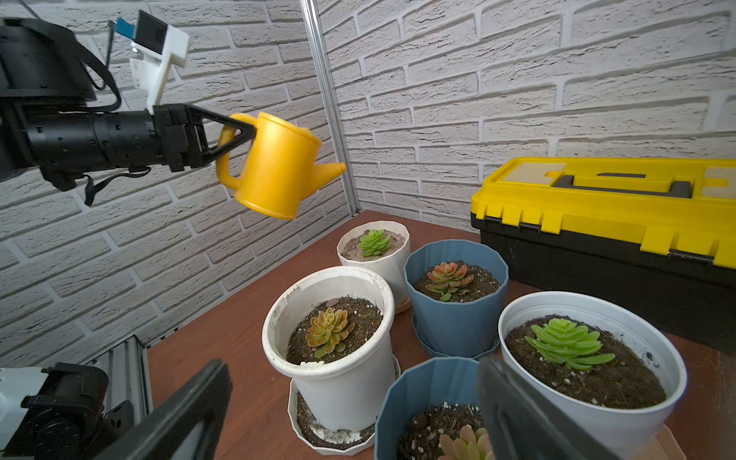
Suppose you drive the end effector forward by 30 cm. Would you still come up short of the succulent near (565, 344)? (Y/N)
N
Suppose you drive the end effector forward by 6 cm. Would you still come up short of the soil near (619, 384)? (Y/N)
Y
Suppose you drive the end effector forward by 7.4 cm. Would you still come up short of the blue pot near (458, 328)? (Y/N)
Y
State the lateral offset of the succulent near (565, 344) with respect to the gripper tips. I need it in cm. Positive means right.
+20.3
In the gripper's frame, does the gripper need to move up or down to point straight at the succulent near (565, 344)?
down
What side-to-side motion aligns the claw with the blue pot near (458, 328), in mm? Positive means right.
+130
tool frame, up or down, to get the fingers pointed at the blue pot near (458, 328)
down
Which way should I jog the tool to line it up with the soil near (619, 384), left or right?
right
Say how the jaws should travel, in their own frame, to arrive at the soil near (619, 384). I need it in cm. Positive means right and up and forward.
+23.4, -13.2, +8.6
